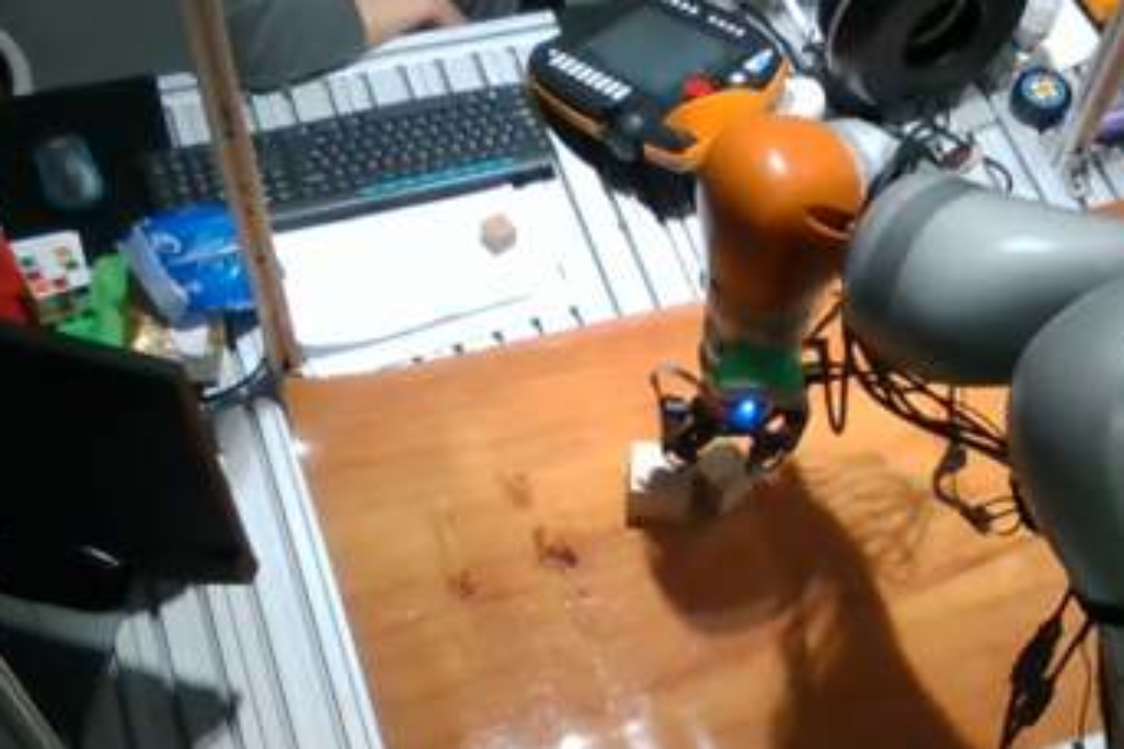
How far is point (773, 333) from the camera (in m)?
1.224
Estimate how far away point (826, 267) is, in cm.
114.6
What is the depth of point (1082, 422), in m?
0.815
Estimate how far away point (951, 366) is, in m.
0.983
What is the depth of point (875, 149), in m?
1.149
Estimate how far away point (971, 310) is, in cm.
95.3
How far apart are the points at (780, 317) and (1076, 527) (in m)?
0.422
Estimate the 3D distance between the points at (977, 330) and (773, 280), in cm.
23.7
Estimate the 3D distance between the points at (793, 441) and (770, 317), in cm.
24.0
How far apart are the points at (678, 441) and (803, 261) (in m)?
0.328
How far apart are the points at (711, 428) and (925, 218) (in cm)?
45.0
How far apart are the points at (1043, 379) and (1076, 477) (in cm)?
5.9
